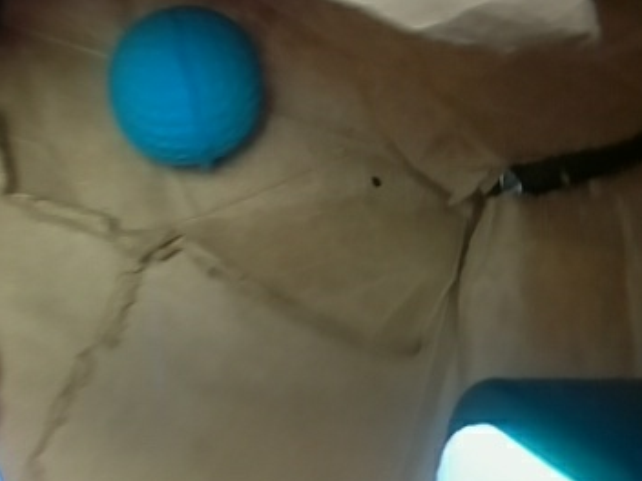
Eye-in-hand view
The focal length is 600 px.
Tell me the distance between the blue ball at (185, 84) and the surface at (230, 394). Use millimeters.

80 millimeters

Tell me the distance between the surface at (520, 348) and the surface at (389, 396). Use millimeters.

36 millimeters

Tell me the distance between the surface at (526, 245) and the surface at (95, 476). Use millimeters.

125 millimeters

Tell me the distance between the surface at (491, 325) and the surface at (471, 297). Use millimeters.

9 millimeters

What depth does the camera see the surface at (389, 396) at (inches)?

6.6 inches

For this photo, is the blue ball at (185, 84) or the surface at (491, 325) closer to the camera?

the blue ball at (185, 84)

